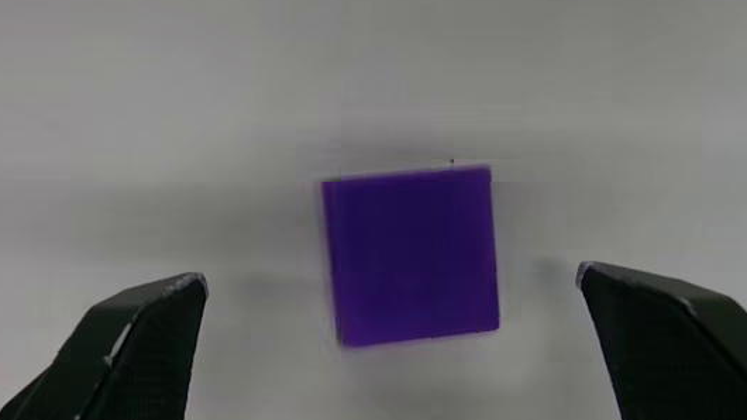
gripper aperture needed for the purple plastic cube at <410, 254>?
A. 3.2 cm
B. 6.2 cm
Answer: A. 3.2 cm
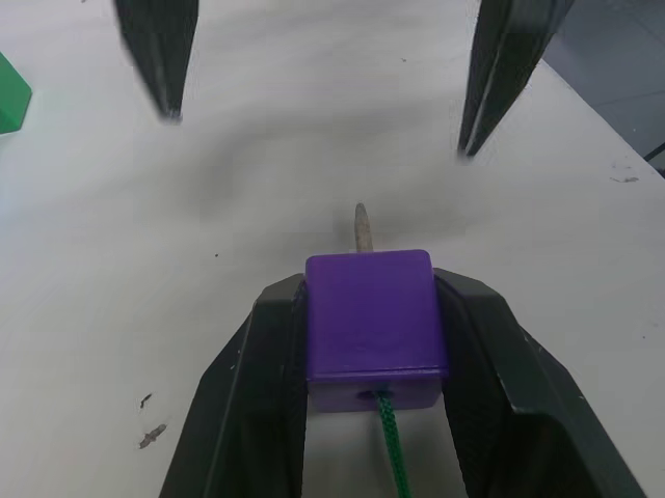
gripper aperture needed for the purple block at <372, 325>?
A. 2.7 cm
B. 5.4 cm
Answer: A. 2.7 cm
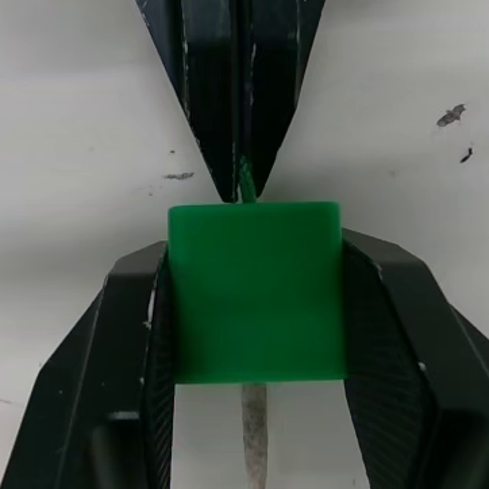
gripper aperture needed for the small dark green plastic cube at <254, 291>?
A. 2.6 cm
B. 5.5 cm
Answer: A. 2.6 cm
